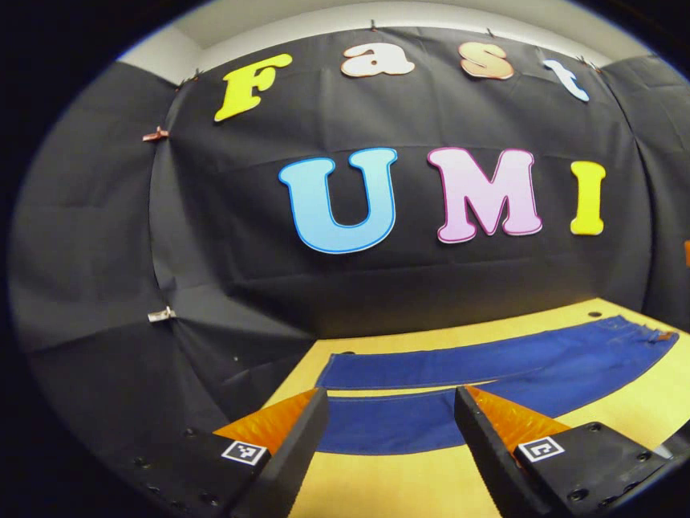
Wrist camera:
- Pixel (415, 442) is how far from the camera? [cm]
- 31.0 centimetres
- Length of the straight line joining pixel (292, 358) and pixel (168, 298)? [cm]
- 52.2 centimetres
- What's the length of the vector from pixel (415, 442) to pixel (220, 362)? [cm]
- 70.1 centimetres
- Check whether pixel (500, 285) lies at a greater depth than pixel (282, 341).
- no
